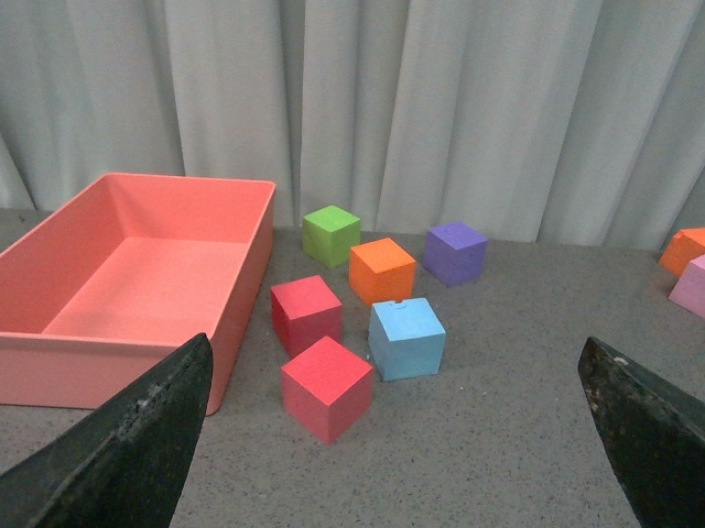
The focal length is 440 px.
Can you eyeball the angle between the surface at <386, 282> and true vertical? 0°
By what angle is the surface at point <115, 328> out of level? 1°
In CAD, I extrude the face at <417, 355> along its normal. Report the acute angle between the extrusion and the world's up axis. 89°
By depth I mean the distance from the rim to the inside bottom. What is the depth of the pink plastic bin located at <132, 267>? 99 mm
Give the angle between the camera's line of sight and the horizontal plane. 33°
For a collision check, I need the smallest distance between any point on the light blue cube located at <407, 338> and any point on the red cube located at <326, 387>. 39 mm
